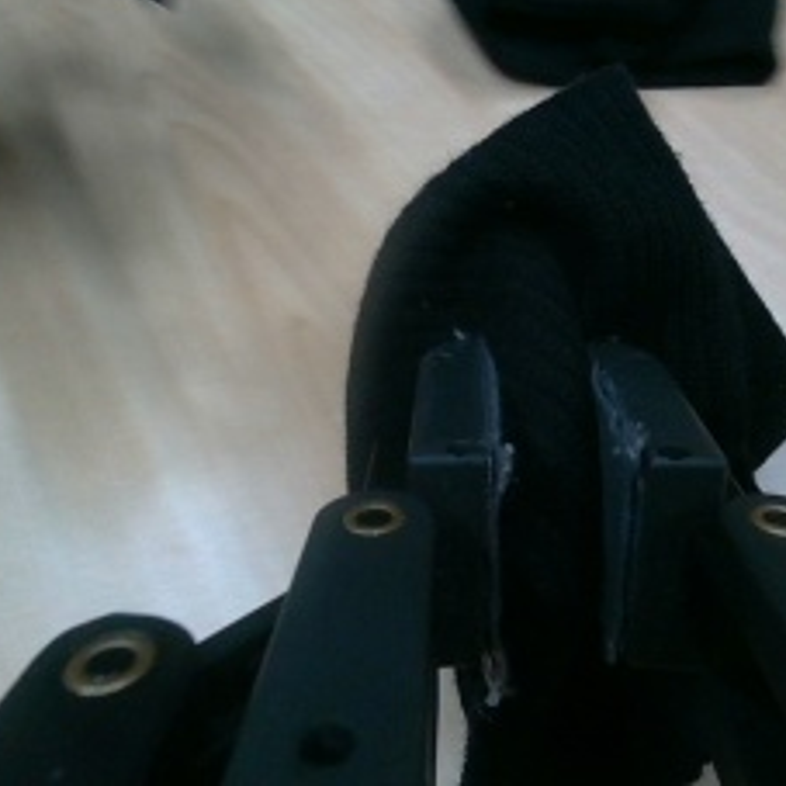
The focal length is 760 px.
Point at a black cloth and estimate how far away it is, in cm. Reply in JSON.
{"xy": [569, 15], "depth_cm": 21.4}
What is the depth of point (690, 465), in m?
0.073
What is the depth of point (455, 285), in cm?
9.6
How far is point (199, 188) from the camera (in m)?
0.218
